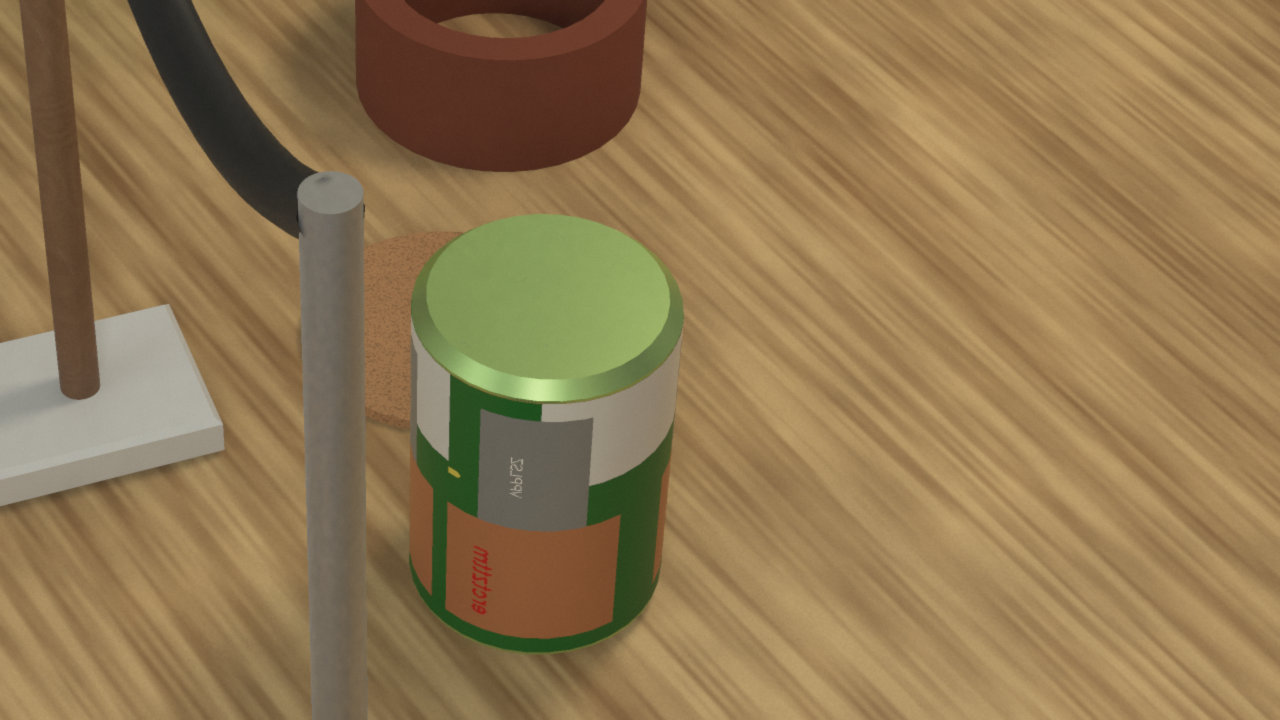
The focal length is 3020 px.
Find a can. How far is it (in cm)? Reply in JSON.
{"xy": [541, 431], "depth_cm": 79.9}
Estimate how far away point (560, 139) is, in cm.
101.6
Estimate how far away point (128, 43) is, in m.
1.058
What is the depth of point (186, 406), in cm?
91.0
